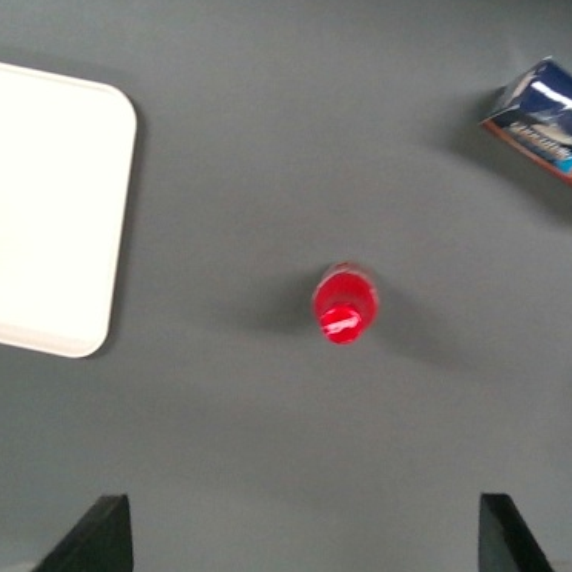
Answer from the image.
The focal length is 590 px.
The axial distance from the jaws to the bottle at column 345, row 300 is 0.274m.
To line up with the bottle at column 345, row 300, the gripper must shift right.
